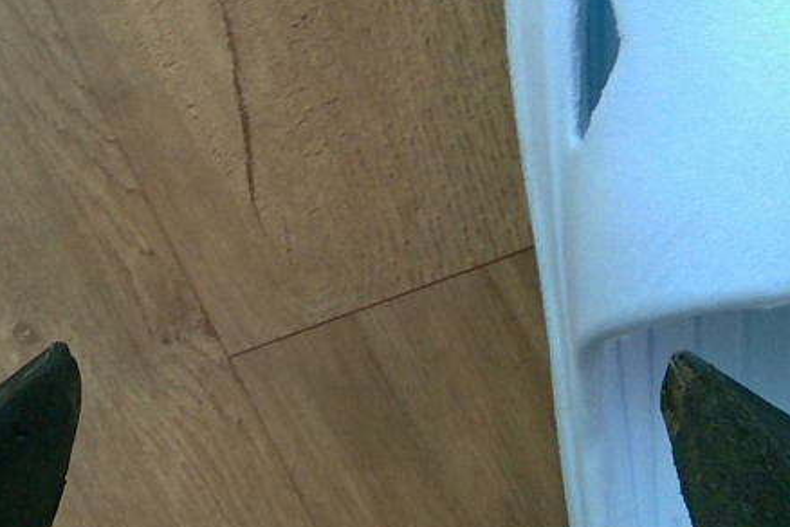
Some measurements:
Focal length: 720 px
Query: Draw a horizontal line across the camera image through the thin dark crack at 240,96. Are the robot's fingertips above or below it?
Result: Below.
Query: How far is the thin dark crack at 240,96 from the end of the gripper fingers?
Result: 7.9 cm.
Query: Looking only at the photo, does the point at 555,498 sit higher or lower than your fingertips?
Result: Lower.
